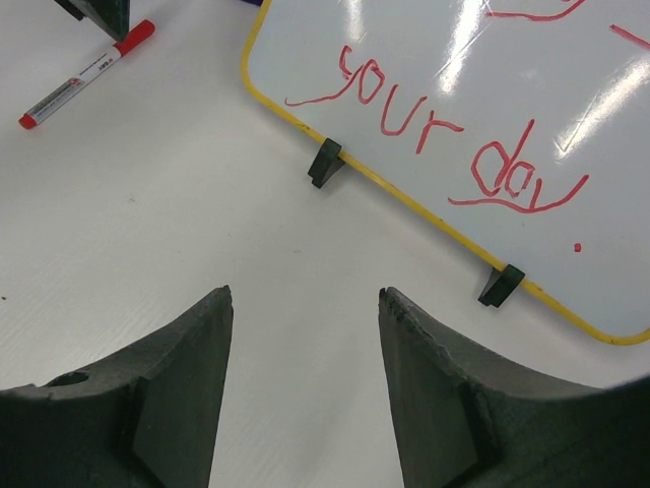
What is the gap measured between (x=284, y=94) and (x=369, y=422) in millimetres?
241

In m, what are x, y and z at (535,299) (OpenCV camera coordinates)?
(0.160, 0.042, 0.339)

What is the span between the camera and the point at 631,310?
0.946 feet

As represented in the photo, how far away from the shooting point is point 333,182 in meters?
0.35

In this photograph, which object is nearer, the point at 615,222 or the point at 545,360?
the point at 615,222

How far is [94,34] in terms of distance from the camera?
0.38 m

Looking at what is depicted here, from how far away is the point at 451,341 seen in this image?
0.320 ft

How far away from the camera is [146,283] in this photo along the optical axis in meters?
0.29

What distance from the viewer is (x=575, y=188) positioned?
280 millimetres

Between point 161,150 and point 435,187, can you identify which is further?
point 161,150

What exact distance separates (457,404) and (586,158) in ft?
0.84

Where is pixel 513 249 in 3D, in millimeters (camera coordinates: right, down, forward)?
(129, 4, 304)

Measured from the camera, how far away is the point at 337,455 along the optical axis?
270mm

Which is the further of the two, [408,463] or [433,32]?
[433,32]

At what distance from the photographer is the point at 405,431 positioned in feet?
0.35

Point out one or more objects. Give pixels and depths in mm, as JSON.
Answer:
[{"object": "whiteboard", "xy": [390, 42], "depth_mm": 293}, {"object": "marker", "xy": [84, 76], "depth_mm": 355}]

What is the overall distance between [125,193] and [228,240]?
8.4cm

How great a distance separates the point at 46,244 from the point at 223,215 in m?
0.12
